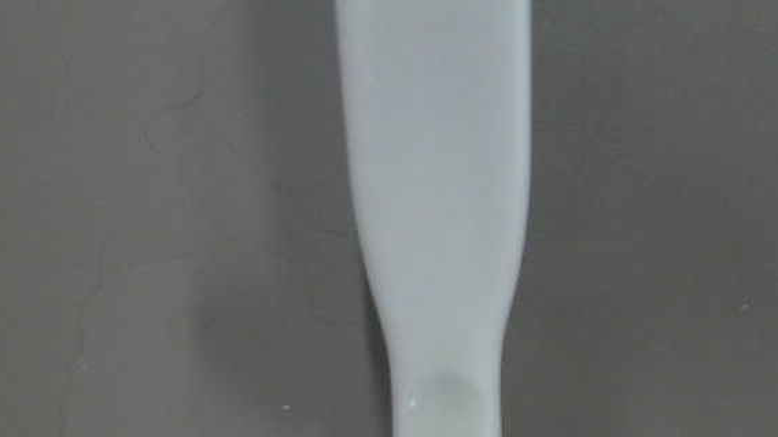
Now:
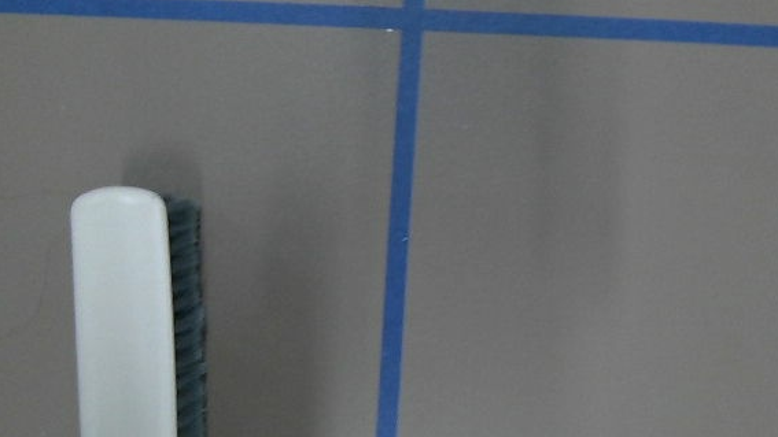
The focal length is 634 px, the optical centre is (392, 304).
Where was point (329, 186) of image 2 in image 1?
out of view
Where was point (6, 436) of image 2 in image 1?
[332, 322]
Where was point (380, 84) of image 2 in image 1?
out of view
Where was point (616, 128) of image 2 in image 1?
out of view
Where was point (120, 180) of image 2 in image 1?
out of view
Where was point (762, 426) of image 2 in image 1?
out of view
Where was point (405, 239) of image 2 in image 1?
out of view
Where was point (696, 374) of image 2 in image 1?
out of view
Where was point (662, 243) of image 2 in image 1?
out of view
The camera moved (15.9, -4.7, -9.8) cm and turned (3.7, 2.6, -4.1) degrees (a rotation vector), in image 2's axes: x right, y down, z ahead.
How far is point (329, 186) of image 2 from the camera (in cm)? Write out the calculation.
Same point in image 1: out of view, so can't triangulate
Depth ≈ 30.3 cm
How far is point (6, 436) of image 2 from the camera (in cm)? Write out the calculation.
Same point in image 1: (332, 322)
Lens distortion: small
With the camera's turn undone = (332, 322) rotated by (-3.7, -2.6, 4.1) degrees = (300, 358)
Shift in x = 300 - 6 = 294 px
Pixels from centre = 300 - 392 = -92 px
Depth = (focal length * move right - pixels from centre * move ahead) / shift = (634 * 15.9 - (-92) * (-9.8)) / 294 = (10080.6 - 901.6) / 294 = 9179 / 294 = 31.2 cm
